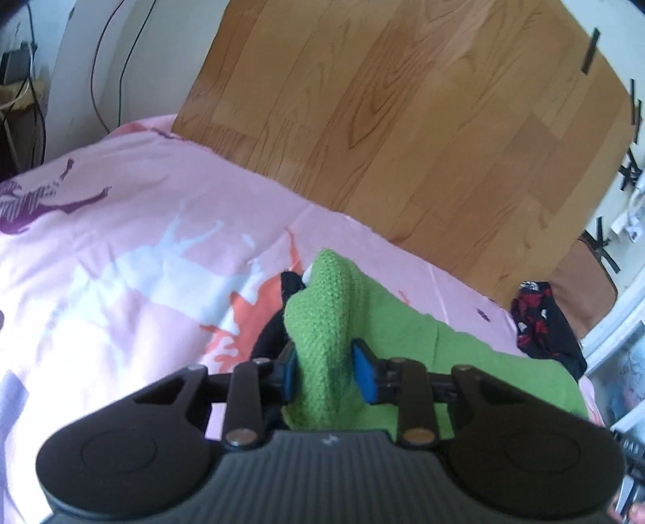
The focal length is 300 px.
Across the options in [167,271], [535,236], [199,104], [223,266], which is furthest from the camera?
[535,236]

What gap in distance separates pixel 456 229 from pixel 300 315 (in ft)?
1.46

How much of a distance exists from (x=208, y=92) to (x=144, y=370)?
43.3cm

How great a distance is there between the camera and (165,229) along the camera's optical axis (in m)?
0.24

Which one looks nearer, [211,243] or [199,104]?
[211,243]

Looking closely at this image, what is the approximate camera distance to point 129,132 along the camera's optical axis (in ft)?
1.15

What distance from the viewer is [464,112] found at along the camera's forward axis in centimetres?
38.2

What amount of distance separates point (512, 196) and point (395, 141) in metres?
0.23

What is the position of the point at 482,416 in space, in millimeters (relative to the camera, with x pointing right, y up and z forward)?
(38, -35, 62)

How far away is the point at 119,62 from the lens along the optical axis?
1.080ft

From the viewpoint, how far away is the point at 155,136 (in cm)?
36.3

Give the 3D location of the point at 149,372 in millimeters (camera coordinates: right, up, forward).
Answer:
(-106, -57, 148)

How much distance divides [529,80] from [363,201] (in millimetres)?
369

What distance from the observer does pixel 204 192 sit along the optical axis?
31.9cm

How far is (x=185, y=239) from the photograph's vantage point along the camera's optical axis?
0.25 m

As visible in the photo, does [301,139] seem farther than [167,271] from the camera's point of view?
Yes

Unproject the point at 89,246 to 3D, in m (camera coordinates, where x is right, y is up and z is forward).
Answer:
(-0.189, 0.024, 0.180)

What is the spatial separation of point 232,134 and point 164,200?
21.6cm

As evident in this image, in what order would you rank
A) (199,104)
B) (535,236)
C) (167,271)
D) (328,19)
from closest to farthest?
(167,271) < (328,19) < (199,104) < (535,236)

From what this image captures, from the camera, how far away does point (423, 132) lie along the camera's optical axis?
0.41m

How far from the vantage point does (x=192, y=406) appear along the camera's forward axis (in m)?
0.07

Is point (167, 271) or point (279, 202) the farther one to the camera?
point (279, 202)

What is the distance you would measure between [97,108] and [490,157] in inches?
27.77
